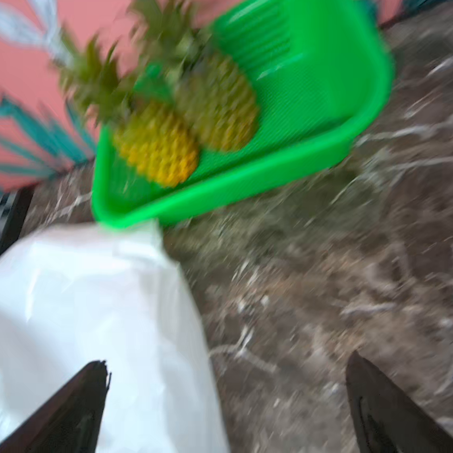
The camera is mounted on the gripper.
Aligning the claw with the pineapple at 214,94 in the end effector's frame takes 1.3 centimetres to the left and 7.1 centimetres up.
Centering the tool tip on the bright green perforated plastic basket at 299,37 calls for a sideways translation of 10.7 centimetres to the right.
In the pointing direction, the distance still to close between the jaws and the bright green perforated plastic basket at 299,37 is 39.4 centimetres.
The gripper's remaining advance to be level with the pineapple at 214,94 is 29.8 centimetres.
